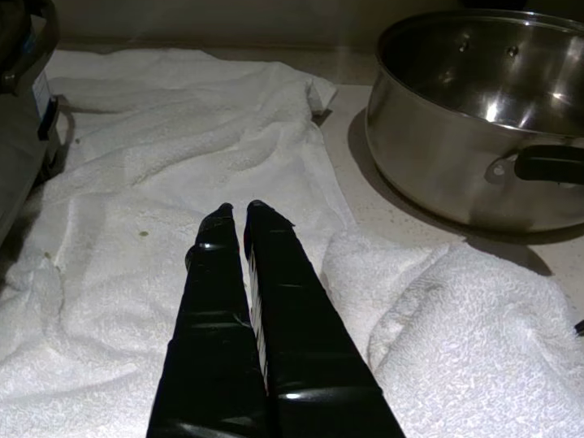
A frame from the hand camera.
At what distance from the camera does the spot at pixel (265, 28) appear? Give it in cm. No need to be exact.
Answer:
Depth: 67 centimetres.
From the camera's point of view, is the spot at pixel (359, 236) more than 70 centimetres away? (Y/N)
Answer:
N
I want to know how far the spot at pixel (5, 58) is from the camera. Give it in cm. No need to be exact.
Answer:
Roughly 34 centimetres from the viewpoint.
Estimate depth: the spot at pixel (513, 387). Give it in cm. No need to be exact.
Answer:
Looks like 29 centimetres.
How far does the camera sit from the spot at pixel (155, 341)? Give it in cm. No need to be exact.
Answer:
The camera is 34 centimetres from the spot at pixel (155, 341).
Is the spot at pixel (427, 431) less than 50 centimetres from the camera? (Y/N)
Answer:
Y
